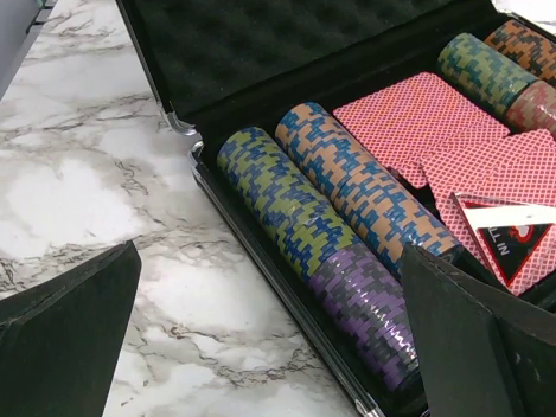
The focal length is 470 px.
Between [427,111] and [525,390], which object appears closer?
[525,390]

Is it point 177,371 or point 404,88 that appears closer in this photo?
point 177,371

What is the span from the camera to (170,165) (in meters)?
0.339

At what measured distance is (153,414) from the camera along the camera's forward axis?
23.8 centimetres

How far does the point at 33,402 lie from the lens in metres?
0.092

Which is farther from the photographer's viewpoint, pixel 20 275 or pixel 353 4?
pixel 353 4

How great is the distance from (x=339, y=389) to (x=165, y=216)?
15.6 centimetres

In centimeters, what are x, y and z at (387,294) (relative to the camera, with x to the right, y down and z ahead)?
(5.3, 4.1, 22.3)

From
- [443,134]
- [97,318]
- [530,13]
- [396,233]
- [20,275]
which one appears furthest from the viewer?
[530,13]

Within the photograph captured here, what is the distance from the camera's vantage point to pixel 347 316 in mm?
222

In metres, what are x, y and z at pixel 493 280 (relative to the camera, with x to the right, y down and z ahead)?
(0.118, 0.039, 0.251)

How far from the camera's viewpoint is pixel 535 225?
26.6 centimetres

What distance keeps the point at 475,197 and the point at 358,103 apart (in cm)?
10.8

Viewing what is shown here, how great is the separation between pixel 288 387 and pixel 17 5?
462 mm

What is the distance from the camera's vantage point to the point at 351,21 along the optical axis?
339 millimetres

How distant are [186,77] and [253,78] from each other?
0.160ft

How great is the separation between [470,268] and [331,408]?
10.5 cm

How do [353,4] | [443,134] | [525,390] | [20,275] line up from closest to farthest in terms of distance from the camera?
1. [525,390]
2. [20,275]
3. [443,134]
4. [353,4]

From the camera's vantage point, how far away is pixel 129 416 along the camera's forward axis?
23.8cm

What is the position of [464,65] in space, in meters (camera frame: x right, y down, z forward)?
(0.137, -0.105, 0.336)

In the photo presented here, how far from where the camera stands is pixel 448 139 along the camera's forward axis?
1.011 feet

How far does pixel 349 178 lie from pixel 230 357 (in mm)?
120

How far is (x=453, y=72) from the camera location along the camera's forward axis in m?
0.343
